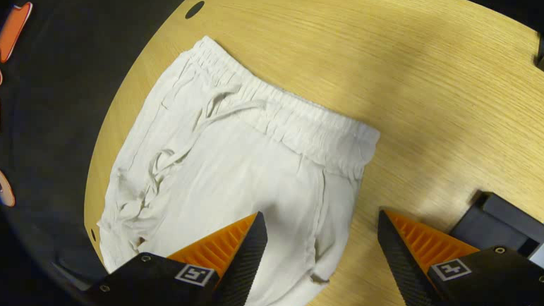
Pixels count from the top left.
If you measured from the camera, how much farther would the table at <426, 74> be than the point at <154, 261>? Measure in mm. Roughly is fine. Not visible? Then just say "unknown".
56
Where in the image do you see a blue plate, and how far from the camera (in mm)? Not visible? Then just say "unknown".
unknown
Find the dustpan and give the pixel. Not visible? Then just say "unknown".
unknown
